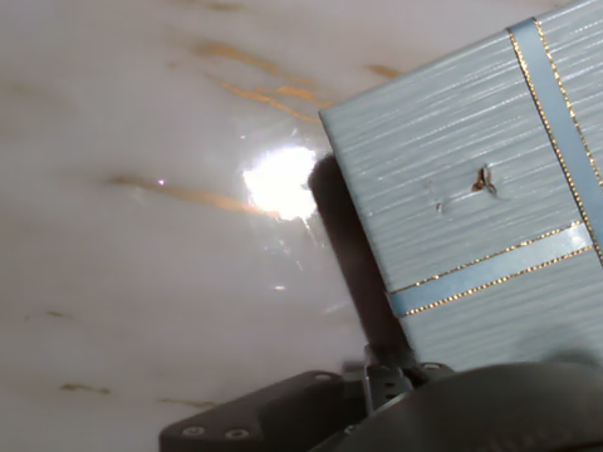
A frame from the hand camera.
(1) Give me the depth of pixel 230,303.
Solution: 26.8 centimetres.
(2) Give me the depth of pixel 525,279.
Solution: 19.7 centimetres.
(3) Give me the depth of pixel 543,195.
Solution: 19.6 centimetres.
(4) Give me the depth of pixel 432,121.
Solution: 20.3 centimetres.
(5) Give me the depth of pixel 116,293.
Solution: 26.7 centimetres.
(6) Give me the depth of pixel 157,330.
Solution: 26.5 centimetres.
